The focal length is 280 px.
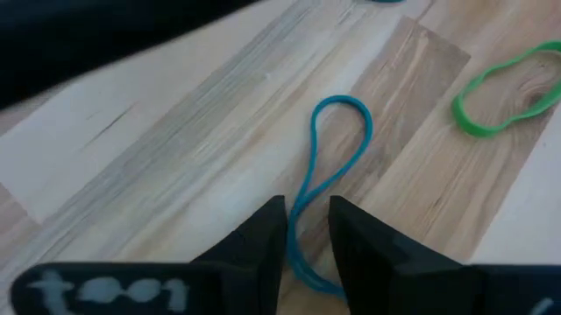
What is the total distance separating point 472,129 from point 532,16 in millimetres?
62

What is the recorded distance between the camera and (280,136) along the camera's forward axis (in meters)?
0.102

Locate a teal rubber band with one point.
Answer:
[329,166]

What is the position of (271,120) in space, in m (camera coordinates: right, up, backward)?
(-0.004, 0.015, -0.104)

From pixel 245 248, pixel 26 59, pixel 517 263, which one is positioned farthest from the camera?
pixel 26 59

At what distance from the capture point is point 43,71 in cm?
11.1

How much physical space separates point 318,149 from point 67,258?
0.092 metres

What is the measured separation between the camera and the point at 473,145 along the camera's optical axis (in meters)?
0.103

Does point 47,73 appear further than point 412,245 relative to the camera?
Yes

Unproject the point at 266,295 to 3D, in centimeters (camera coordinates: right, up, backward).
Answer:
(-0.4, -3.1, -6.5)

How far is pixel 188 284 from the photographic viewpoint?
3.6 cm

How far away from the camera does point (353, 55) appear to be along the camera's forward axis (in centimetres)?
11.2

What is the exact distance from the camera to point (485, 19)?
11.8cm

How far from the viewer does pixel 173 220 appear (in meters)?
0.095

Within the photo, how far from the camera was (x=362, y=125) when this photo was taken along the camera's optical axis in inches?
4.07

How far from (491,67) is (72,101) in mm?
163

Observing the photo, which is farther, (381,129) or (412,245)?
(381,129)

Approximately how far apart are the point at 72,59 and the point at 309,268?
4.78 inches
